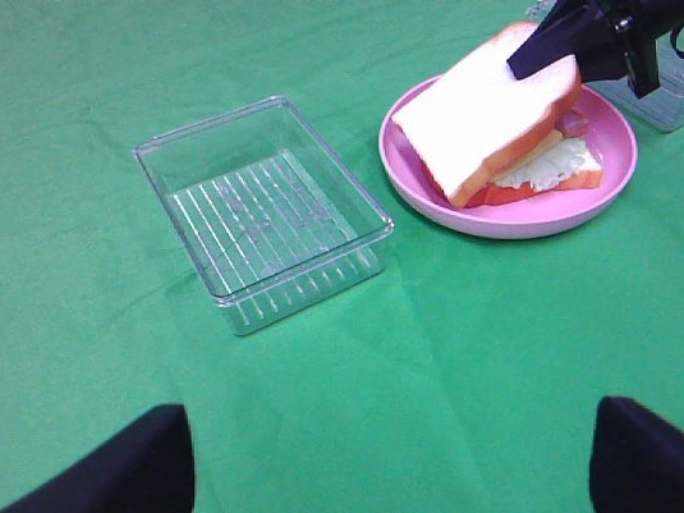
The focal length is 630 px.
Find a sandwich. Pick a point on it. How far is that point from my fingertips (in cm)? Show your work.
Where the fingertips would meet: at (389, 444), depth ≈ 12.1 cm
Sandwich: at (496, 140), depth ≈ 47.0 cm
Forward = object depth - fingertip depth = 47.0 - 12.1 = 34.9 cm
Right of the fingertips ≈ 7.9 cm
Down from the fingertips ≈ -13.5 cm
Distance = √(forward² + right² + down²) = √(34.9² + 7.9² + (-13.5)²) = 38.2 cm
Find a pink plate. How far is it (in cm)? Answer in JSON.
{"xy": [552, 211], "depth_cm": 50.3}
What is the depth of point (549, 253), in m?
0.482
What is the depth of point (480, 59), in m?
0.495
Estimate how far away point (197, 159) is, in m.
0.538
